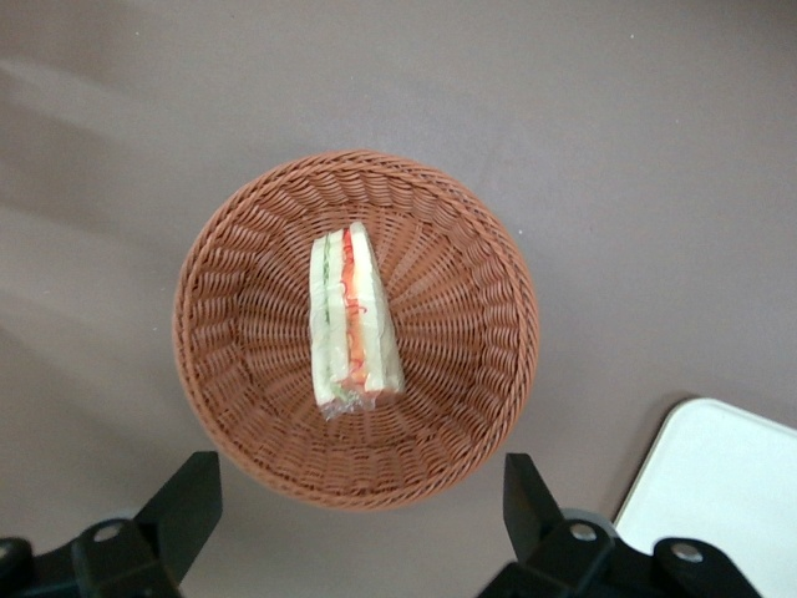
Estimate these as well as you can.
The basket width? Measure in centimeters.
28.9

From the camera, how far is the sandwich? Measure in centimeters.
33.3

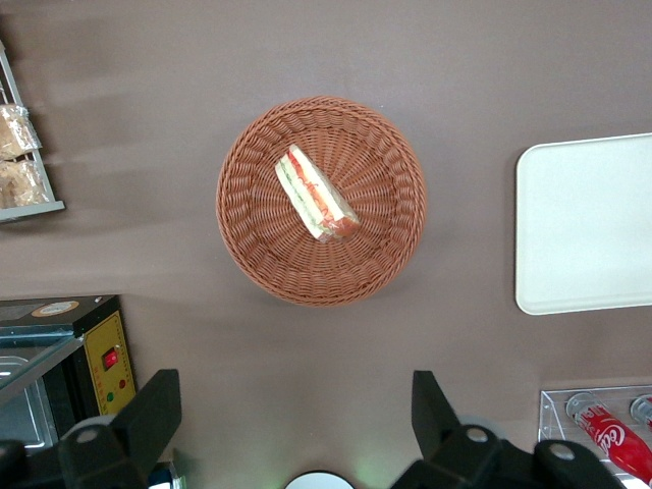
The round reddish-brown wicker basket width? Measure in centimeters.
29.0

From the camera, how far is the sandwich? Measure in centimeters.
49.6

